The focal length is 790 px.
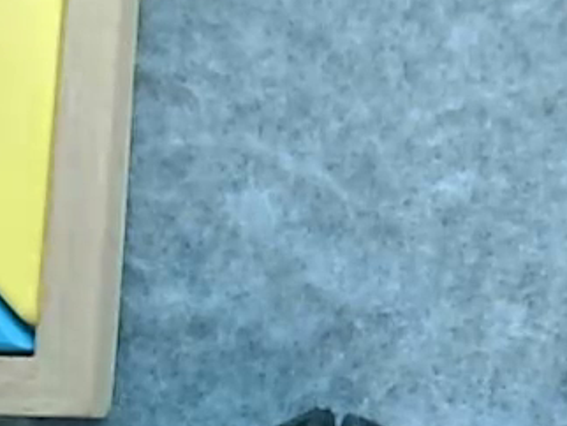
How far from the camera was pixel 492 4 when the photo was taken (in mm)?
148

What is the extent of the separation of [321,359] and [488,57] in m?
0.063

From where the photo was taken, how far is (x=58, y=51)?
147mm

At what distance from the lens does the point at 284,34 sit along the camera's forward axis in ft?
0.498

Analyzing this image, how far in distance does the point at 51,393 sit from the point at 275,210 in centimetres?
4.8

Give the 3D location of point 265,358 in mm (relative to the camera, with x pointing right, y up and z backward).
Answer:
(-3, -25, -138)

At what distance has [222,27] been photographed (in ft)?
0.505

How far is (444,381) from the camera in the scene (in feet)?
0.437

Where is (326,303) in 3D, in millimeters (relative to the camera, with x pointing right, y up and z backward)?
(7, -16, -139)

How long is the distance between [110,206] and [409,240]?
5.2 cm

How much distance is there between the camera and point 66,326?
0.135 metres

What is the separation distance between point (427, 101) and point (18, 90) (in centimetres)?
7.1

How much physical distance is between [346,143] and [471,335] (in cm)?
4.1

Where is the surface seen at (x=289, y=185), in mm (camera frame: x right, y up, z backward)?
(1, 5, -145)

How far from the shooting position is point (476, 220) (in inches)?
5.48

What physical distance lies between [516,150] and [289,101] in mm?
42

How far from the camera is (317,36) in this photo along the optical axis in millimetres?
151

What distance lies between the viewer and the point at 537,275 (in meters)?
0.135
